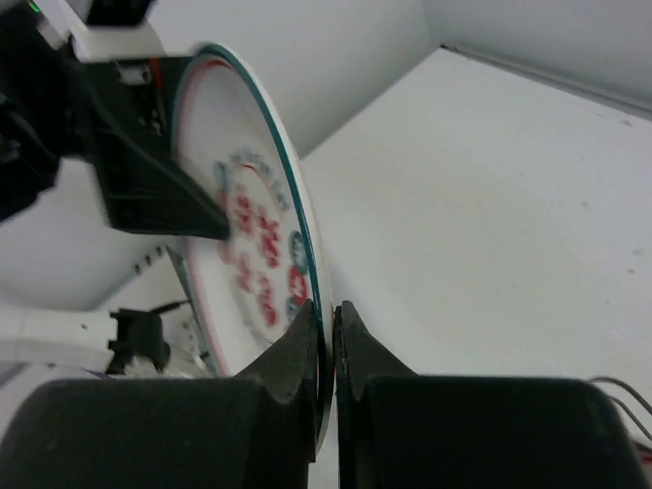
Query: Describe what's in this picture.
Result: A wrist-camera view of black gripper fingers at the bottom and a white, teal-rimmed dish with red markings tilted on edge, with a plain pale surface behind and other robot hardware on the left.
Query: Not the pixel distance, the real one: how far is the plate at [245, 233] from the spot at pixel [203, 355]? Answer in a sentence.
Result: It comes to 49 cm.
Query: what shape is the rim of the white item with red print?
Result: Round, seen nearly edge-on
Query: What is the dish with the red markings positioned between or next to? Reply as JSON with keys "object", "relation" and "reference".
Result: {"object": "white dish with red markings", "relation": "between", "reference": "black gripper fingers"}
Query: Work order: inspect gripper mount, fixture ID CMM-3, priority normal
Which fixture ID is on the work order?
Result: The fixture ID on the work order is CMM-3.
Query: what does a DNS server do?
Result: It translates domain names into IP addresses so computers can find each other on a network.
